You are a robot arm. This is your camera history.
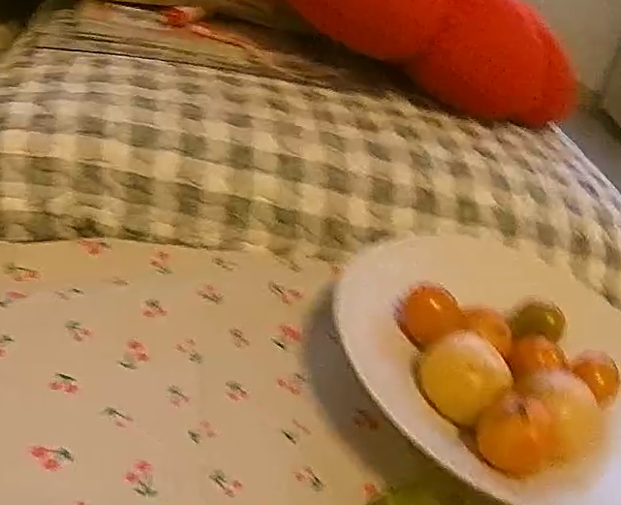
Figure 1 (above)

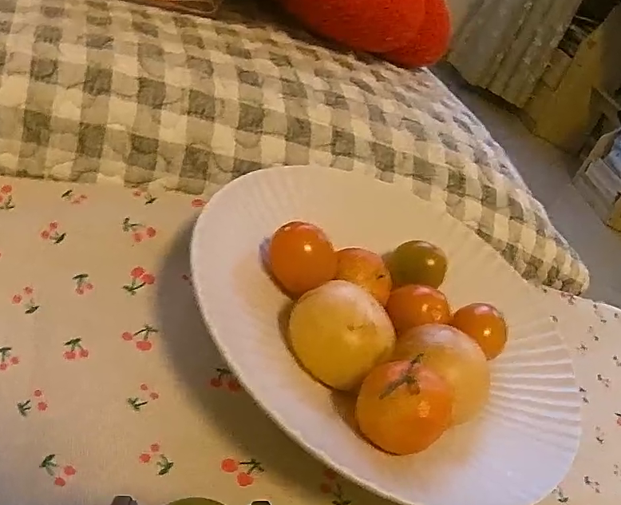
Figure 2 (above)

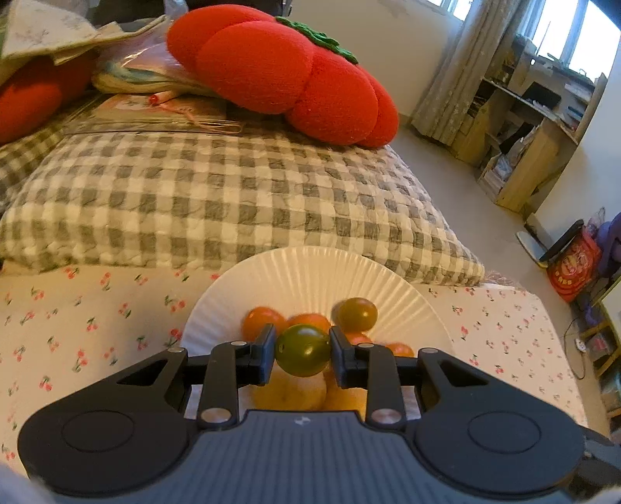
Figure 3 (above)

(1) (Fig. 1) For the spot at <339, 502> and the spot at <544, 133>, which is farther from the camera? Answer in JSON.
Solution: {"value": "spot at <544, 133>"}
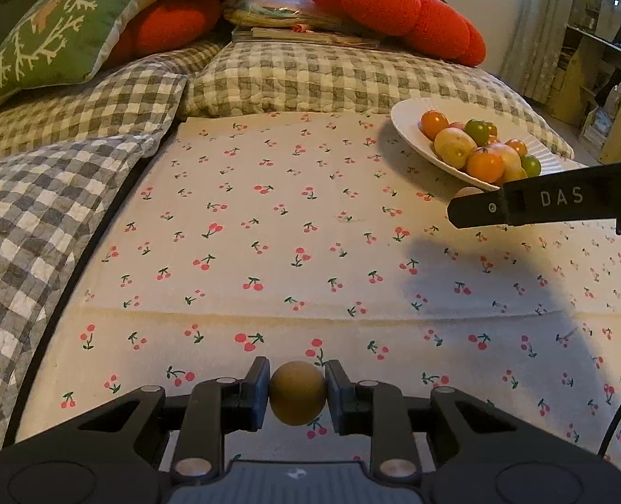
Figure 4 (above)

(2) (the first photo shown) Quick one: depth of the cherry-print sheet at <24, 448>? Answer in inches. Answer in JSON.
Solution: {"value_in": 11.5}
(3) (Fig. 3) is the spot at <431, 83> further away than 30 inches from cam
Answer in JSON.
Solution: {"value": true}
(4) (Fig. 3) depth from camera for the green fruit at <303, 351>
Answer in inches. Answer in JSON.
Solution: {"value_in": 5.4}
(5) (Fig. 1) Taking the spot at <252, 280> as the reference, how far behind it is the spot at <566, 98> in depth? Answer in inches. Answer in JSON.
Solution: {"value_in": 8.0}
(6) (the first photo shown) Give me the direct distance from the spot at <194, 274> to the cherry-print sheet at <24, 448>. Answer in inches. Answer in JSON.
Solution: {"value_in": 6.0}
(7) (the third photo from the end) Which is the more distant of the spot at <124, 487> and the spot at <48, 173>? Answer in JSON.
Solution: {"value": "spot at <48, 173>"}
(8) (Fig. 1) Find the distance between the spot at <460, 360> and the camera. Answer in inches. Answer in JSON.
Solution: {"value_in": 13.5}
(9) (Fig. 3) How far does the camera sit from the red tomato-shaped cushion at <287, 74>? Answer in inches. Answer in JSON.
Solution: {"value_in": 10.0}
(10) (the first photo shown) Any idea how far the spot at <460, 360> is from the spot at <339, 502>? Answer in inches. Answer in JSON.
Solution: {"value_in": 3.6}
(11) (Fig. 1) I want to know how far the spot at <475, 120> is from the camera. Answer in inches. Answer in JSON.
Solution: {"value_in": 22.9}
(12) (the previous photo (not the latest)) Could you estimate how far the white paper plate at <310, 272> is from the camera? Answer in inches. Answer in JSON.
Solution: {"value_in": 9.5}
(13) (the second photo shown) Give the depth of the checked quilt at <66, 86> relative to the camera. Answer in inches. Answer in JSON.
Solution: {"value_in": 11.6}
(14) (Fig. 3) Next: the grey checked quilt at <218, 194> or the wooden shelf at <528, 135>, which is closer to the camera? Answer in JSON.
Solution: {"value": "grey checked quilt"}
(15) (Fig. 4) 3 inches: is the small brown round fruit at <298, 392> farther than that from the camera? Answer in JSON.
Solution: {"value": true}
